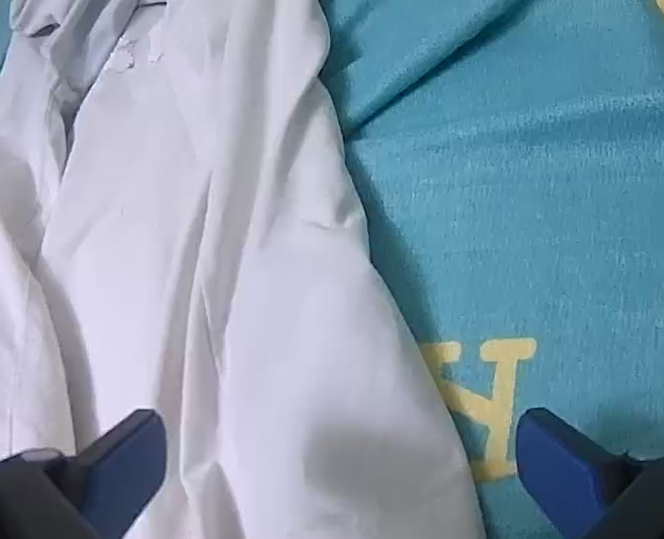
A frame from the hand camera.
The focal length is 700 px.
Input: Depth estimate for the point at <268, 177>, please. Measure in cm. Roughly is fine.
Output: The depth is 26 centimeters.
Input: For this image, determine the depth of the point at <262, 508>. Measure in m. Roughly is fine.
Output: Somewhere near 0.21 meters.
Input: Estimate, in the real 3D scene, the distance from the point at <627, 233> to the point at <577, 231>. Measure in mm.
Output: Roughly 16 millimeters.
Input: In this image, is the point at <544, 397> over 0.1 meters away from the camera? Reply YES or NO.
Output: YES
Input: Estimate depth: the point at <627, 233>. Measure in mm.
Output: It's about 202 millimeters away.
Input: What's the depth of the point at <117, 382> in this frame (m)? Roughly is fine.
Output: I'd say 0.29 meters.
